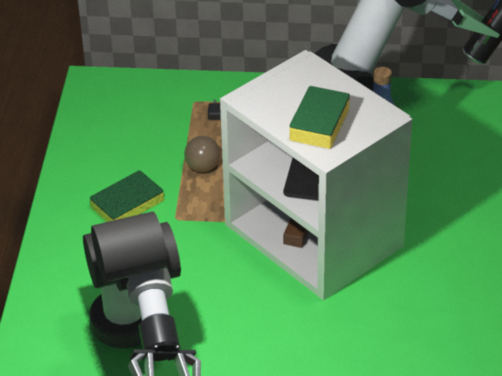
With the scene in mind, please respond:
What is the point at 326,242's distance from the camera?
8.296 feet

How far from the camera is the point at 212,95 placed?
9.931ft

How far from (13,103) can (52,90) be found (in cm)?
12.2

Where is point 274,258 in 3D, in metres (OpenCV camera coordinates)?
(0.040, 0.122, 2.681)

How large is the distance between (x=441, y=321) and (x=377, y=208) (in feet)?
0.70

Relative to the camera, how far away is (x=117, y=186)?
2.80m

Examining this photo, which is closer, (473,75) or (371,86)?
(371,86)

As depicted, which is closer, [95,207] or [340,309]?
[340,309]

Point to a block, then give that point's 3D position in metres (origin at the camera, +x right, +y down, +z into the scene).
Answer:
(295, 234), at (0.076, 0.080, 2.678)

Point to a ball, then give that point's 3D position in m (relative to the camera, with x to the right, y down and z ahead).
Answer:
(201, 153), at (-0.089, -0.062, 2.815)

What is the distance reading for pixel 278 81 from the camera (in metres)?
2.60

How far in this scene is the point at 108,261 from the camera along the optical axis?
2288mm

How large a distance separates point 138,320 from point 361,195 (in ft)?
1.37

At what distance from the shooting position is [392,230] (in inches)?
104.58

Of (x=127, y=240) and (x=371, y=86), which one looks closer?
(x=127, y=240)

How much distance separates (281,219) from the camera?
274.2 cm

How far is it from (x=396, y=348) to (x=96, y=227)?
1.825 ft

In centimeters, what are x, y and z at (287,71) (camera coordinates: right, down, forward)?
(6.1, -19.6, 261.4)

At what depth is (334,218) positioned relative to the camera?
8.226 ft
